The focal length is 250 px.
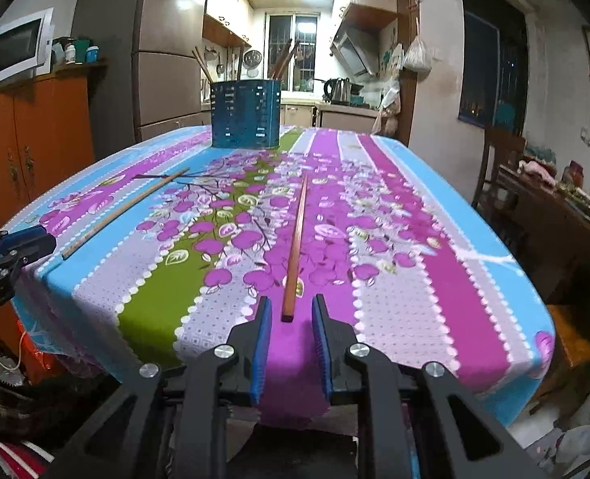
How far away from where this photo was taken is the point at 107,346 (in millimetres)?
132

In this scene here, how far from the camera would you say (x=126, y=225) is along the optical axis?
0.692 feet

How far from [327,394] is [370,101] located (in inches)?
106.61

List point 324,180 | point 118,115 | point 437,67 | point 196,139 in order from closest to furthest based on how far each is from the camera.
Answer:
point 324,180, point 196,139, point 118,115, point 437,67

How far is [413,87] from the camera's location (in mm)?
1220

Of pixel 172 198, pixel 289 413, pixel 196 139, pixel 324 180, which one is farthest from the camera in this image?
pixel 196 139

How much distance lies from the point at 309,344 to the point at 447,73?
1.829m

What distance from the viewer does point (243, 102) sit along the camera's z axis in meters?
0.413

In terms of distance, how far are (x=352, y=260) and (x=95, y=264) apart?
21.2 cm

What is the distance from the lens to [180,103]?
1062 millimetres

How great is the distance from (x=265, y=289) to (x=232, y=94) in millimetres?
413

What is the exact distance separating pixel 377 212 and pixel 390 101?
60.14 inches

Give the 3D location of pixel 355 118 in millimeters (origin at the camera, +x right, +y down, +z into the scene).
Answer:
(443, -887, 1622)

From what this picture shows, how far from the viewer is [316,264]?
176 millimetres

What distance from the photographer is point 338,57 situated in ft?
9.020

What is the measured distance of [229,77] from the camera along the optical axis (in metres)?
2.943

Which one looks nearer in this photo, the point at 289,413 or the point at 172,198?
the point at 289,413

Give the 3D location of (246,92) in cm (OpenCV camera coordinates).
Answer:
(-9.0, -27.8, 40.0)

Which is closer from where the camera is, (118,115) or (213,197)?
(213,197)

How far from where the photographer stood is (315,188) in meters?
0.300

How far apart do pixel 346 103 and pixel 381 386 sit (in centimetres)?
199.9

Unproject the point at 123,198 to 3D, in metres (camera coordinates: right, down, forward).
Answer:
(-0.226, -0.056, 0.267)

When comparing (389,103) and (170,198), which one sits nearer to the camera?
(170,198)
